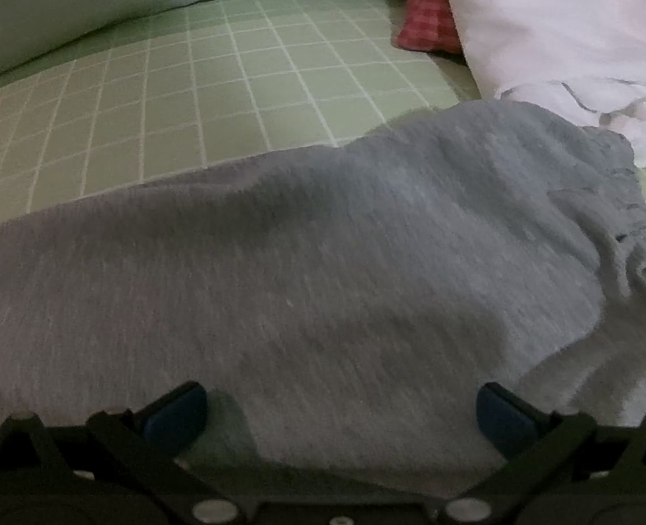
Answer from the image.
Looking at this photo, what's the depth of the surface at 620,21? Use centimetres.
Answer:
24.3 centimetres.
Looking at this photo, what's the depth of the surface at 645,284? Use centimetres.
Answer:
15.0 centimetres.
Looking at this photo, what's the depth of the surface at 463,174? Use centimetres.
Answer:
19.0 centimetres.
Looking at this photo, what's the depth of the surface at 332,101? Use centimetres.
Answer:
26.9 centimetres.
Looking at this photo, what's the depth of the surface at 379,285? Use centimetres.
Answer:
16.9 centimetres.
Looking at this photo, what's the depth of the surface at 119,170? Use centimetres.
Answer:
22.7 centimetres.
